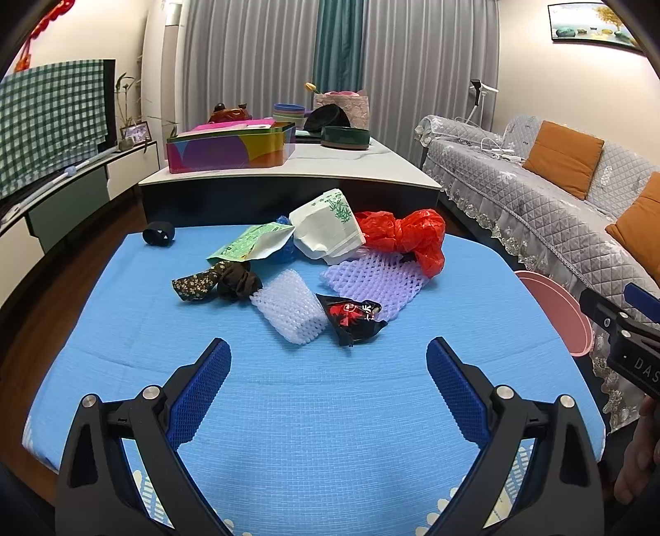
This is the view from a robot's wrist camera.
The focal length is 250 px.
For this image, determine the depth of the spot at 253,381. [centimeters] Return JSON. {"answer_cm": 19}
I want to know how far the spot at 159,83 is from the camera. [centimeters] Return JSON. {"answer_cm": 117}
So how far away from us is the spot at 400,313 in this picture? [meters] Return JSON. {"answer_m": 0.27}
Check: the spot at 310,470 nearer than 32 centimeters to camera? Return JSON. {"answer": true}
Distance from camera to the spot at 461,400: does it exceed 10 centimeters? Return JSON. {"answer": false}
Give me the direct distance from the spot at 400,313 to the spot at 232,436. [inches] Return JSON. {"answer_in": 8}
